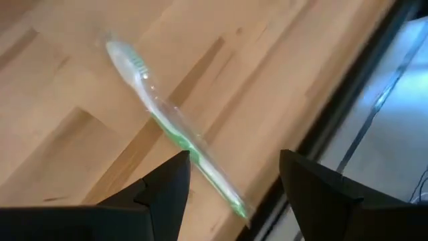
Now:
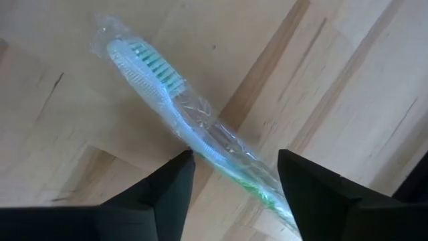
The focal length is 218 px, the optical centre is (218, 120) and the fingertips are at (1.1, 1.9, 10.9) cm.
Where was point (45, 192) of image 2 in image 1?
[36, 135]
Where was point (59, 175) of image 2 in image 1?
[50, 124]
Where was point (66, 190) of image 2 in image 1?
[52, 136]
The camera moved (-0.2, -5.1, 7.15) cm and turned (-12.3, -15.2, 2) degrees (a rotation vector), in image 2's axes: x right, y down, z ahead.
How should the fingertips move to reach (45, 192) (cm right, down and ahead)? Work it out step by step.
In image 1: (36, 135)
Lens distortion: small
Corrected for the turn = (36, 135) rotated by (12.3, 15.2, -2) degrees = (117, 94)
Shift in y = 94 - 192 = -98 px
Pixels from centre = 94 - 120 = -26 px
Depth = (focal length × move down - pixels from centre × move ahead) / shift = (218 × (-5.1) - (-26) × 7.15) / (-98) = (-1111.8 - (-185.9)) / (-98) = -925.9 / (-98) = 9.4 cm
Right of the camera = (x - centre x) × depth / focal length = (45 - 218) × 9.4 / 218 = -7.5 cm
Down from the camera = (y - centre y) × depth / focal length = (192 - 120) × 9.4 / 218 = 3.1 cm
Offset = (right, down, depth) - fingertips = (-7.5, 3.1, 9.4) - (1.1, 1.9, 10.9) = (-8.6, 1.2, -1.5) cm
If I closed now, would that point be between the fingertips? no
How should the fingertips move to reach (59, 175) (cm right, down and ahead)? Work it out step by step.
In image 1: (50, 124)
Lens distortion: small
Corrected for the turn = (50, 124) rotated by (12.3, 15.2, -2) degrees = (126, 83)
Shift in y = 83 - 175 = -92 px
Pixels from centre = 83 - 120 = -37 px
Depth = (focal length × move down - pixels from centre × move ahead) / shift = (218 × (-5.1) - (-37) × 7.15) / (-92) = (-1111.8 - (-264.55)) / (-92) = -847.25 / (-92) = 9.2 cm
Right of the camera = (x - centre x) × depth / focal length = (59 - 218) × 9.2 / 218 = -6.7 cm
Down from the camera = (y - centre y) × depth / focal length = (175 - 120) × 9.2 / 218 = 2.3 cm
Offset = (right, down, depth) - fingertips = (-6.7, 2.3, 9.2) - (1.1, 1.9, 10.9) = (-7.8, 0.4, -1.7) cm
If I closed now, would that point be between the fingertips? no
